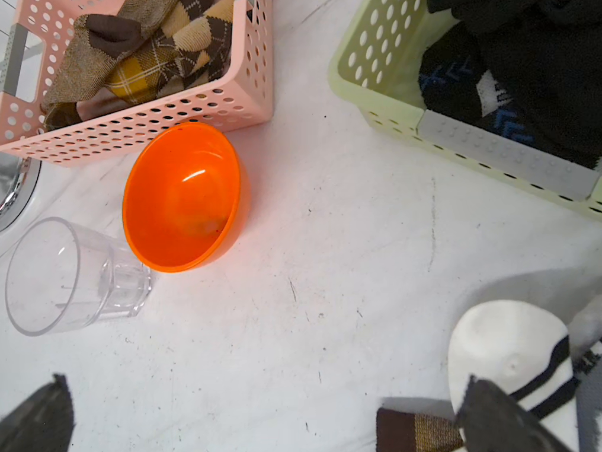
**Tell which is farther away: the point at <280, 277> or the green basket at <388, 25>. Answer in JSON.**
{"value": "point at <280, 277>"}

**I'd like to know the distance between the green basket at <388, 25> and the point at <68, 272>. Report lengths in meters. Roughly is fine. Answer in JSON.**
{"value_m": 0.33}

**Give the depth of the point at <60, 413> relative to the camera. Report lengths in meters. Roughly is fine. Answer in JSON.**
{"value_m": 0.09}

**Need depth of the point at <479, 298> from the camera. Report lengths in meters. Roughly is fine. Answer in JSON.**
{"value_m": 0.27}

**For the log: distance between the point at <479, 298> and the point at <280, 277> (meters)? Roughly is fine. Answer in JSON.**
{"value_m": 0.14}

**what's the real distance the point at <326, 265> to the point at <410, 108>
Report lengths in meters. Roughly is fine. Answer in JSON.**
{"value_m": 0.13}

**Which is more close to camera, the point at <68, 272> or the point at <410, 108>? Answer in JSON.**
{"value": "point at <410, 108>"}

